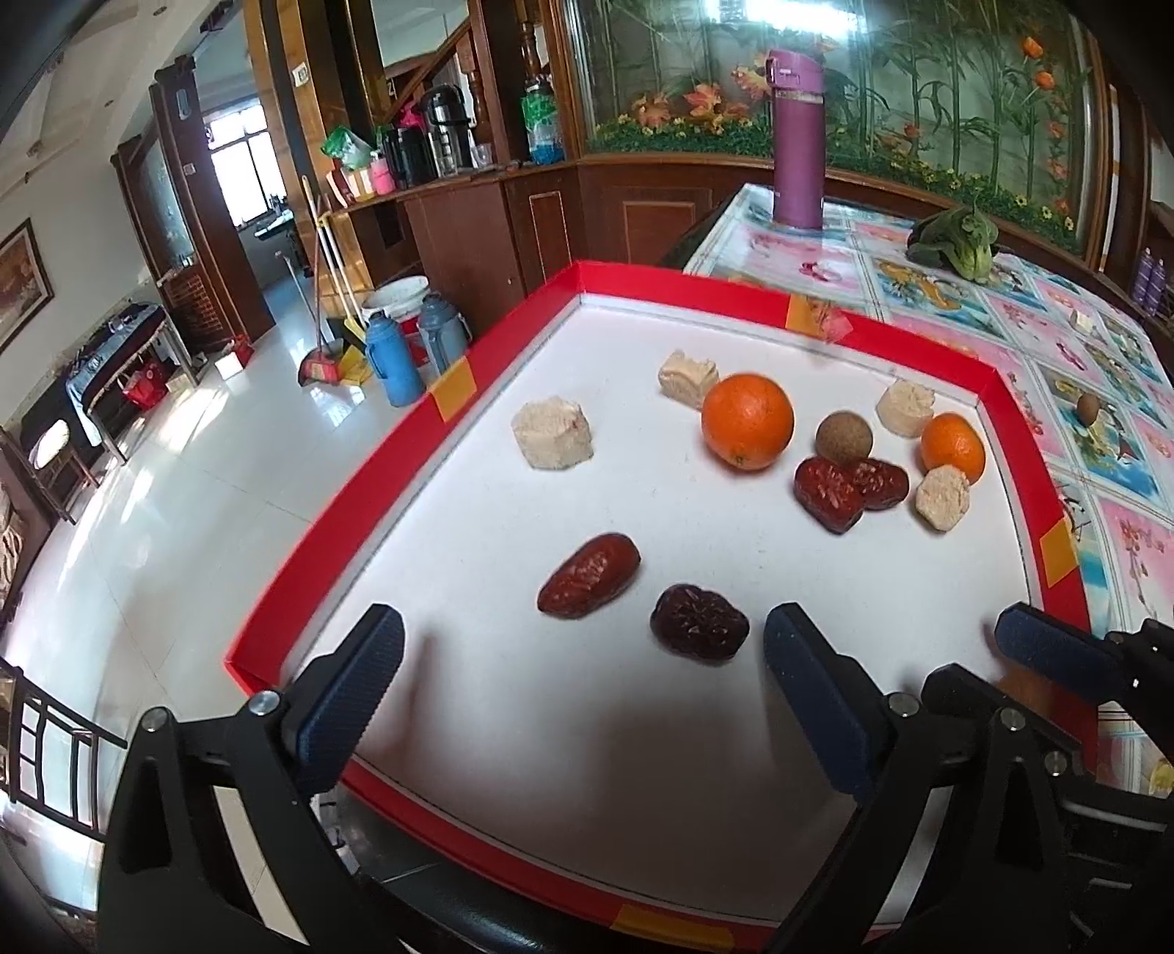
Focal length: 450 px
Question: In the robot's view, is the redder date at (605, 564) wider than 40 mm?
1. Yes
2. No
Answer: 2

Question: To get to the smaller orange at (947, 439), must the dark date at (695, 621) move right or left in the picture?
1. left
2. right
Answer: 2

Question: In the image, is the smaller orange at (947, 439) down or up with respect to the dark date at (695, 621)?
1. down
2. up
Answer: 2

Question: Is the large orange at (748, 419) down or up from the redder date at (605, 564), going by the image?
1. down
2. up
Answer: 2

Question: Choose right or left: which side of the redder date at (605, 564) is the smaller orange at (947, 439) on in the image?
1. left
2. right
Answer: 2

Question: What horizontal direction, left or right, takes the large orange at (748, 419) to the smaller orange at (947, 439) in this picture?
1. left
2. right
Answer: 2

